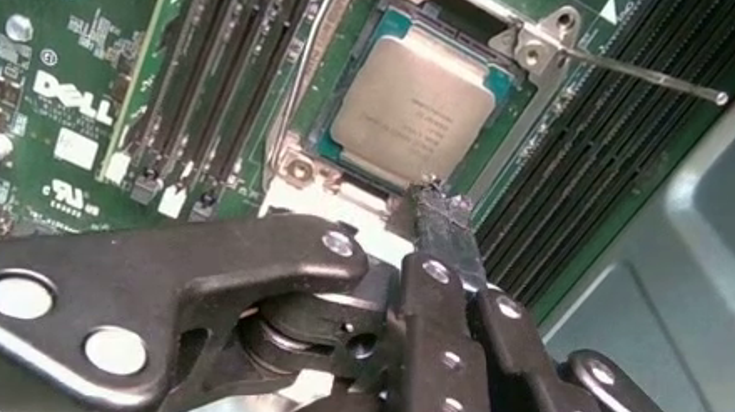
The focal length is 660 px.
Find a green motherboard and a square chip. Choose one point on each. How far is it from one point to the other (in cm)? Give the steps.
Green motherboard: pixel (187, 42), depth ≈ 20.2 cm
Square chip: pixel (418, 104), depth ≈ 20.8 cm
Gap in the image plane ≈ 7.3 cm
Depth gap = 20.8 - 20.2 = 0.6 cm
Straight-line distance = √(gap in the image plane² + depth gap²) = √(7.3² + 0.6²) = 7.3 cm
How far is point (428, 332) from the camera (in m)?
0.10
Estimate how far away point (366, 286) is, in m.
0.12
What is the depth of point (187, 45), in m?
0.20
